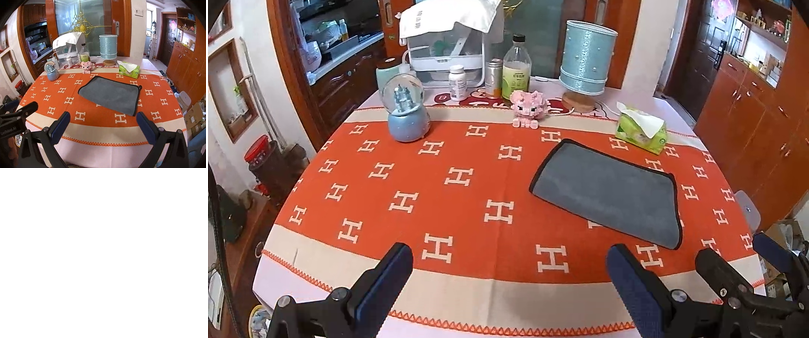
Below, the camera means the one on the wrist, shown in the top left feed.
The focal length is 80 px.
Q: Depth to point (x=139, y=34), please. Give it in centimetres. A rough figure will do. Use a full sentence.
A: In this image, the depth of point (x=139, y=34) is roughly 59 cm.
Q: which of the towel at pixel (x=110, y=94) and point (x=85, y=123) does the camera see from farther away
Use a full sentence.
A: Of the towel at pixel (x=110, y=94) and point (x=85, y=123), the one with the larger depth is the towel at pixel (x=110, y=94).
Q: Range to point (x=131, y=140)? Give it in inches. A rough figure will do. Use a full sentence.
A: Point (x=131, y=140) lies at roughly 9 in from the camera.
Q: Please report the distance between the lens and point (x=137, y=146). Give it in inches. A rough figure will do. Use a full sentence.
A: In camera coordinates, point (x=137, y=146) has a depth of 8 in.
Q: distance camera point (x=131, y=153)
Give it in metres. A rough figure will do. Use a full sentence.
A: The camera is separated from point (x=131, y=153) by 0.20 m.
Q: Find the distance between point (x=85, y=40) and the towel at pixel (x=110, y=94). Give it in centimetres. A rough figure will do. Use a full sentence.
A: Taking depth into account, point (x=85, y=40) and the towel at pixel (x=110, y=94) are 67 cm apart.
